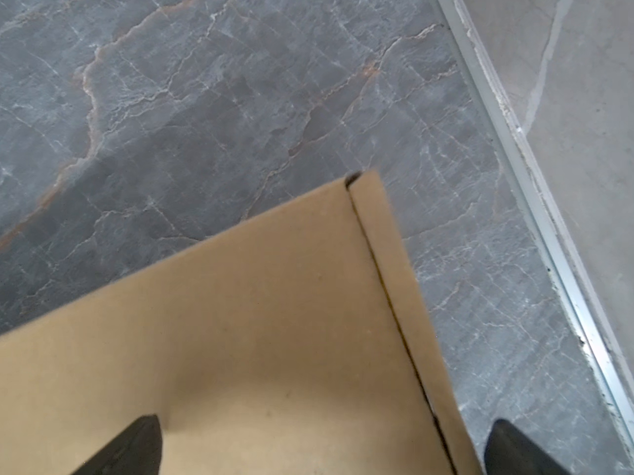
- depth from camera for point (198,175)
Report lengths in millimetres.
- Roughly 196 millimeters.
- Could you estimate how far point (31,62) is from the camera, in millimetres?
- Approximately 192 millimeters.
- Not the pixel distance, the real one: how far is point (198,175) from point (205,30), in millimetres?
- Looks like 80 millimeters.
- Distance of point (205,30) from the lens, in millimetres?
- It's 199 millimeters away.
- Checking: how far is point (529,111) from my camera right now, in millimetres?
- It's about 213 millimeters away.
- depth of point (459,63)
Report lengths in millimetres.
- About 211 millimeters from the camera.
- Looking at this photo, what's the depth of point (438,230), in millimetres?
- Depth: 205 millimeters.
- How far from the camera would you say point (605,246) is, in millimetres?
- About 207 millimeters from the camera.
